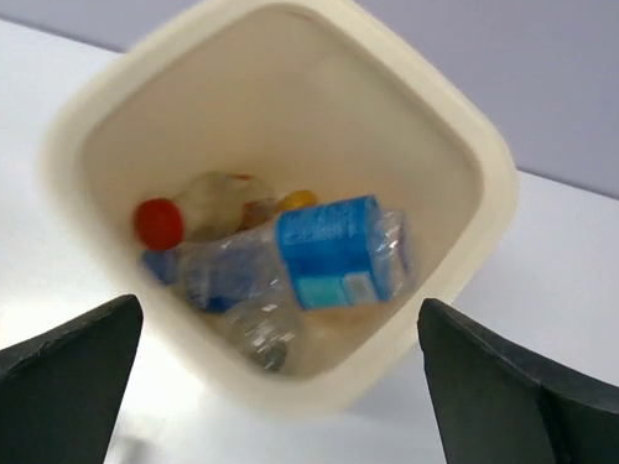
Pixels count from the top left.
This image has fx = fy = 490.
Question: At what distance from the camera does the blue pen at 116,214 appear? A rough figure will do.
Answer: I don't see the blue pen anywhere in the frame.

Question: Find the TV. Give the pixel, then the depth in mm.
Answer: I can't find the TV in this picture.

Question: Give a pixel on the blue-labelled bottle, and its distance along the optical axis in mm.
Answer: 310,269, 315 mm

